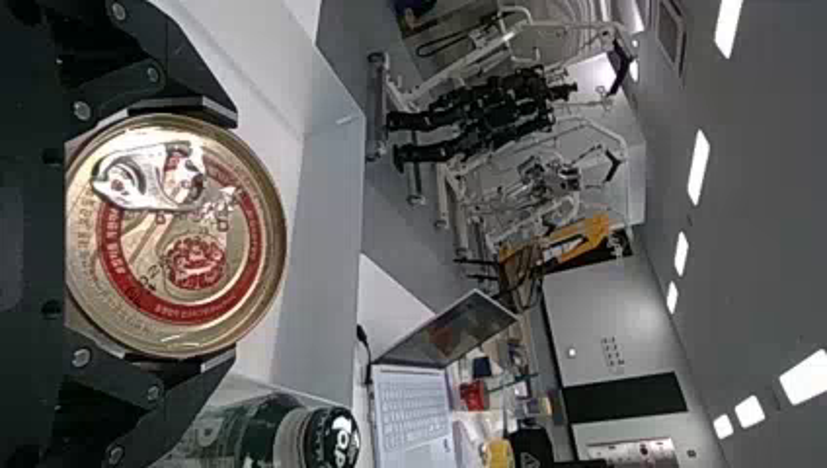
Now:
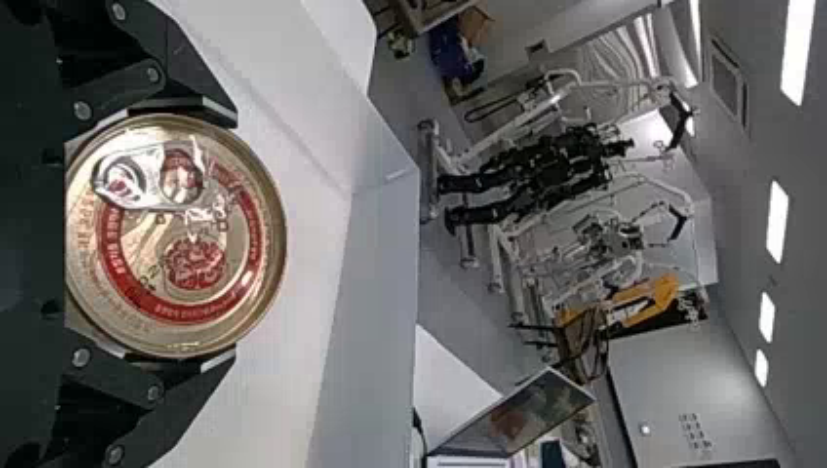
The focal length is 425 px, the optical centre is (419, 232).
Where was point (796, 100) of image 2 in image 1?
[725, 51]
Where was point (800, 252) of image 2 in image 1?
[716, 196]
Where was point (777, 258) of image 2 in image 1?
[694, 200]
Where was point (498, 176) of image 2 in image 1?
[447, 115]
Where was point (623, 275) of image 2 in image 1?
[561, 215]
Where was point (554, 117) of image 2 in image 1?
[504, 57]
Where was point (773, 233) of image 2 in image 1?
[694, 177]
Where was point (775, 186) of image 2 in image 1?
[700, 134]
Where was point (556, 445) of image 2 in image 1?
[486, 360]
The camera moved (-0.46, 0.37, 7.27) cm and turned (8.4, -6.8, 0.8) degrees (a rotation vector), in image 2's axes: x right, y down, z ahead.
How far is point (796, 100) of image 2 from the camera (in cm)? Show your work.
Match in image 1: (725, 51)
Lens distortion: small
With the camera's turn undone = (725, 51) rotated by (-8.4, 6.8, -0.8) degrees = (787, 103)
Disparity in x = 787 - 796 = -9 px, too small to triangulate
Depth ≈ 336.0 cm
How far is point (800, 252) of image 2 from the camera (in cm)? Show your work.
Match in image 1: (716, 196)
Lens distortion: small
With the camera's turn undone = (716, 196) rotated by (-8.4, 6.8, -0.8) degrees = (797, 253)
Disparity in x = 797 - 800 = -3 px, too small to triangulate
Depth ≈ 400.4 cm
